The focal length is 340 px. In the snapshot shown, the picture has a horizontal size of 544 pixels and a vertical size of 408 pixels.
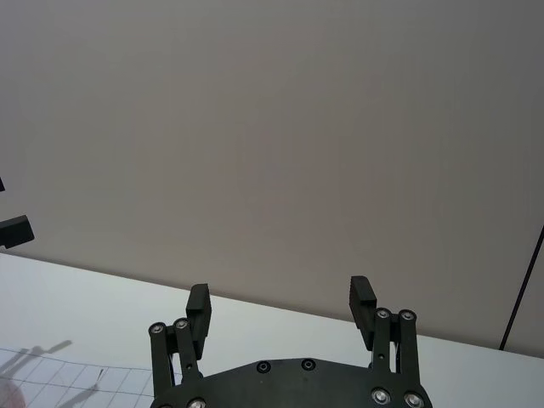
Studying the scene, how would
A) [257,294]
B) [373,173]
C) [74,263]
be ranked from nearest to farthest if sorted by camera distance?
[373,173] → [257,294] → [74,263]

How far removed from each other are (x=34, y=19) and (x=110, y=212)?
246 mm

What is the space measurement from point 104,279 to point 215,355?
21.2 cm

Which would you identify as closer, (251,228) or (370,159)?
(370,159)

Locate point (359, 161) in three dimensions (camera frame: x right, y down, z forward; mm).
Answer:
(95, -47, 369)

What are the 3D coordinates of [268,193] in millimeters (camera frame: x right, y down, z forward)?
(-7, -13, 405)

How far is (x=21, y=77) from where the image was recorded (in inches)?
16.30

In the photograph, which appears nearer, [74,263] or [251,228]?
[251,228]

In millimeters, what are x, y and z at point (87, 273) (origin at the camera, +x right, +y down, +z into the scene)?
(-271, 101, 481)

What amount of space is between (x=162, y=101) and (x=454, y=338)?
466 millimetres

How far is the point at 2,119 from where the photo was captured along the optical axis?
0.442m

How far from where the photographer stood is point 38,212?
494 millimetres

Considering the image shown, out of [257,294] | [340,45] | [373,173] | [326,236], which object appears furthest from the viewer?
[257,294]

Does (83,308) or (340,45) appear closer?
(340,45)

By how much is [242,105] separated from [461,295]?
1.126ft

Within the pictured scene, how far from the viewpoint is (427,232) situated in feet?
1.249

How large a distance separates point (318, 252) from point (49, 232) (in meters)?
0.405

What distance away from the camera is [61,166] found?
45.6 centimetres

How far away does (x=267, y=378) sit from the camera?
0.095m

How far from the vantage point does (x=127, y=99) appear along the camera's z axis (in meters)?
0.405

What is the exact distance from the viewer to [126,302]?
433 mm

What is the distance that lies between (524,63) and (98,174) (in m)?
0.499

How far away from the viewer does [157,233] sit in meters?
0.459
